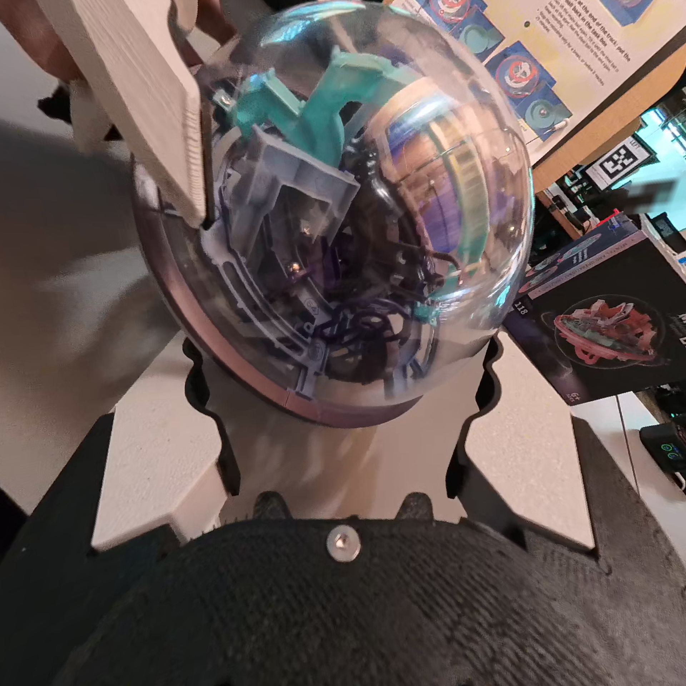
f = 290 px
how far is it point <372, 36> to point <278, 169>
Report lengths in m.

0.048 m

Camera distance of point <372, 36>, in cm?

8.3 cm

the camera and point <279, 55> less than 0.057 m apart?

no

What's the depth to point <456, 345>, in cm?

10.3 cm

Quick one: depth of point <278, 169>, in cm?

8.0 cm

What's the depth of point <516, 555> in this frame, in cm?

4.8 cm

